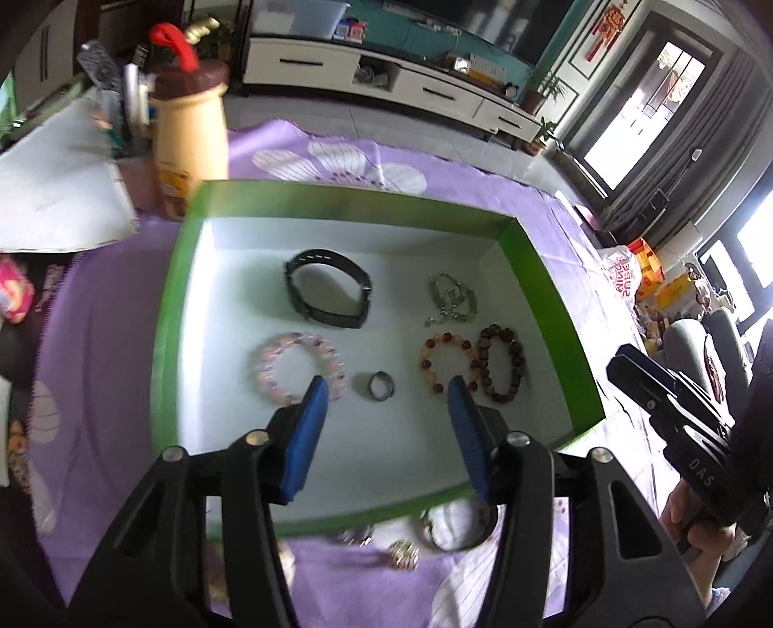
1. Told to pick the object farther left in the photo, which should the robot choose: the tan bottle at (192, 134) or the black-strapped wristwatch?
The tan bottle.
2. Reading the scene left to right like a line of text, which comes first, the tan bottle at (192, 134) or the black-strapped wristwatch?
The tan bottle.
